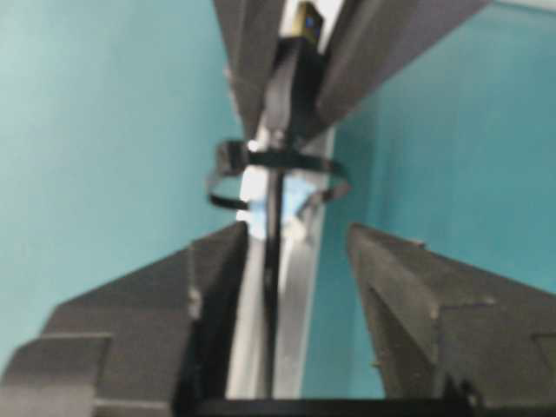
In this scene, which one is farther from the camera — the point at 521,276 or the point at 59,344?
the point at 521,276

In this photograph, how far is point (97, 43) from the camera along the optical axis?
0.236 metres

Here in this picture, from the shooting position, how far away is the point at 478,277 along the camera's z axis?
9.5cm

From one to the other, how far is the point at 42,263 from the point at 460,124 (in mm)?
178

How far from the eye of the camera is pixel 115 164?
8.86 inches

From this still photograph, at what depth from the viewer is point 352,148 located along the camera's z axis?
0.767 feet

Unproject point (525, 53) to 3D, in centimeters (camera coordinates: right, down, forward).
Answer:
(11.0, -7.2, 24.8)

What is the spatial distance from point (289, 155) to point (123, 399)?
0.080 m

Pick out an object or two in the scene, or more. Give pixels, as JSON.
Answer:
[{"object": "wire", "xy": [275, 234]}]

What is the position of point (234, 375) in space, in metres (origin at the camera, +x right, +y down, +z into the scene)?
(-0.013, 0.053, 0.188)

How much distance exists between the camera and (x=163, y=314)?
7.7 cm

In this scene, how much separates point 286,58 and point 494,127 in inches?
5.38

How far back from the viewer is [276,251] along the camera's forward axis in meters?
0.140

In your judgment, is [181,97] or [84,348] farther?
[181,97]

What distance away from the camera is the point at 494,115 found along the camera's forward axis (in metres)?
0.241

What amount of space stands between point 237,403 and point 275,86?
0.274ft

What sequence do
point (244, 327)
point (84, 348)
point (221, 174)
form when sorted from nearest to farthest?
1. point (84, 348)
2. point (221, 174)
3. point (244, 327)

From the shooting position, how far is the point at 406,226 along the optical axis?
22.8cm
